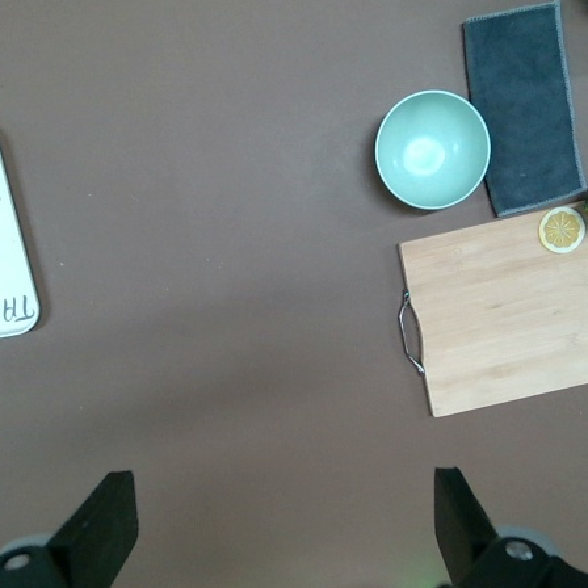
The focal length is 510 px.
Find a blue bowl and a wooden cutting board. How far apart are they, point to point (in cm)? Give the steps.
Blue bowl: pixel (432, 139), depth ≈ 61.6 cm
Wooden cutting board: pixel (505, 309), depth ≈ 65.1 cm
Gap across the image ≈ 23.1 cm
Depth gap = 65.1 − 61.6 = 3.5 cm
Total distance = √(gap across the image² + depth gap²) = √(23.1² + 3.5²) = 23.4 cm
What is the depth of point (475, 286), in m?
0.645
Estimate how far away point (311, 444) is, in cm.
67.8
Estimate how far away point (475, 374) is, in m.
0.663
